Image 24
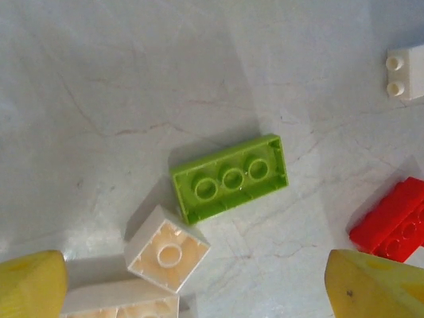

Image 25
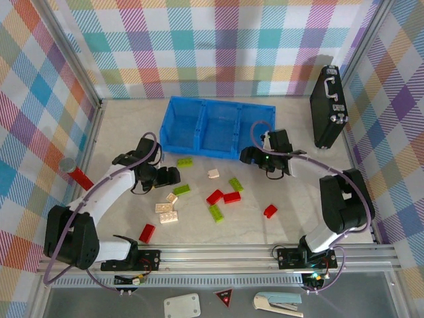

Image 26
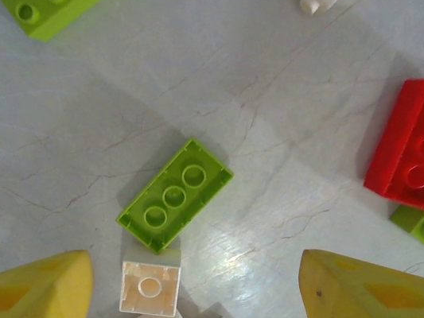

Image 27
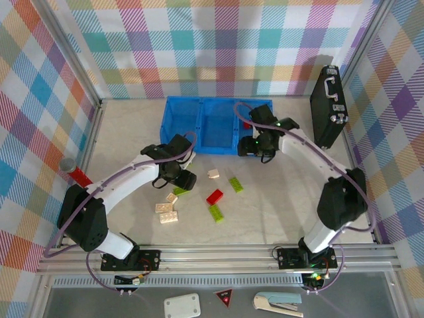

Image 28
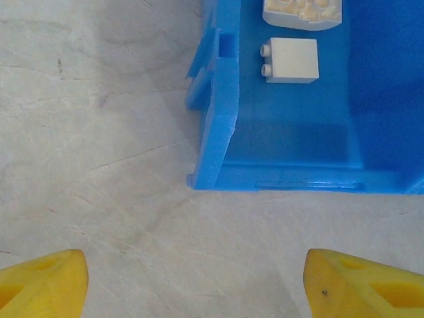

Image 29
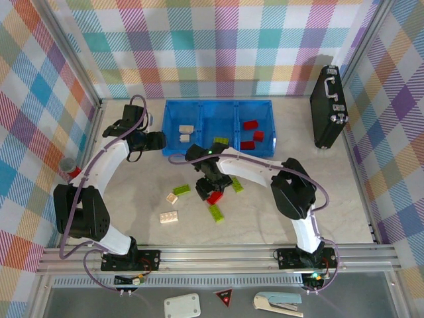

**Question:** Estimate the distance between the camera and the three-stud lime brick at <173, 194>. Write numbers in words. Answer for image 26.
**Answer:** Seven inches

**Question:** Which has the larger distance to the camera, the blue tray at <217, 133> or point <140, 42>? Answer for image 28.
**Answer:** Point <140, 42>

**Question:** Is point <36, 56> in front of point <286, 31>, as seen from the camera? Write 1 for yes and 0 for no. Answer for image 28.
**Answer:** 1

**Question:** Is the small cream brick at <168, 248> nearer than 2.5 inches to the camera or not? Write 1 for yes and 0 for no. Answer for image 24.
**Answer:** 0

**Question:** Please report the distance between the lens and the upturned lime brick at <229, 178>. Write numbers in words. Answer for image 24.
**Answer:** Seven inches

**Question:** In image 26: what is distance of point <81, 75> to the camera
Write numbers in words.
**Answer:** Seven inches

